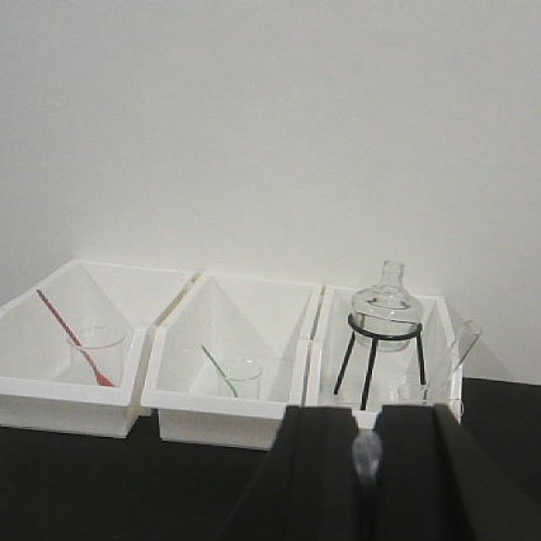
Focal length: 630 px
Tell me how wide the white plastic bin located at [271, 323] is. 14.9cm.
